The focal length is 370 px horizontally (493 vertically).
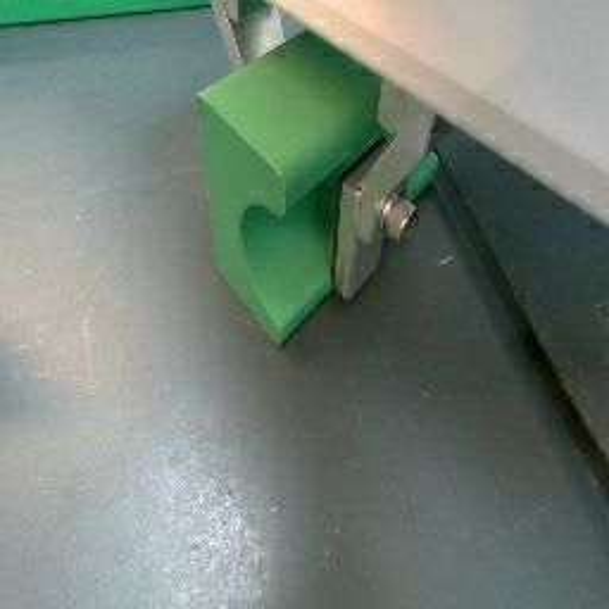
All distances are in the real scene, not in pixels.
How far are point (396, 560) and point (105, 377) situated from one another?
0.334 feet

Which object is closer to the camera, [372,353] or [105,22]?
[372,353]

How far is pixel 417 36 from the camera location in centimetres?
7.0

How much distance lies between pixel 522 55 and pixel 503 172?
10.1 centimetres

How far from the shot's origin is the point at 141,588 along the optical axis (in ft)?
0.33

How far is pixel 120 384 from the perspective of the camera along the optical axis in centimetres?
12.4

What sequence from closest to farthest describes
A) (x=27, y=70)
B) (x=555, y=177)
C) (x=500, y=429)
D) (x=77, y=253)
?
1. (x=555, y=177)
2. (x=500, y=429)
3. (x=77, y=253)
4. (x=27, y=70)

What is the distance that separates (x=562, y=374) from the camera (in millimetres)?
124

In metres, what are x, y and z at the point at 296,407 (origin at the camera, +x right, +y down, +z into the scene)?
(0.000, 0.026, 0.124)

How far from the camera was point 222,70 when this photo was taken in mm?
207

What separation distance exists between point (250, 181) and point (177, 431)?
0.06 metres

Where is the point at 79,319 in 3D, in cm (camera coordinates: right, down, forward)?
(-7.9, 0.4, 13.3)

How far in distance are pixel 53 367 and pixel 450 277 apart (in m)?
0.15

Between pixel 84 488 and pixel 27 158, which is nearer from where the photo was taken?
pixel 84 488

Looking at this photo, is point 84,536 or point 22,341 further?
point 22,341

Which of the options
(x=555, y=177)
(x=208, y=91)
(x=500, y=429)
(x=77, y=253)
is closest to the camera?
(x=555, y=177)

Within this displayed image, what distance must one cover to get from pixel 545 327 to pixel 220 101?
0.402 ft

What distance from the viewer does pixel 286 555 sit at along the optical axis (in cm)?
10.5

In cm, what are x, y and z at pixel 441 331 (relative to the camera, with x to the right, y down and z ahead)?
(5.4, 0.8, 13.9)

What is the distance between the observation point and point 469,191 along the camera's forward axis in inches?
6.24

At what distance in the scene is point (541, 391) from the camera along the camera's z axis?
0.13 m

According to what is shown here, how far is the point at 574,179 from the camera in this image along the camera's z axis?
0.199 feet

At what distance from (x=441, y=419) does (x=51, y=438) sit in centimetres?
12.6
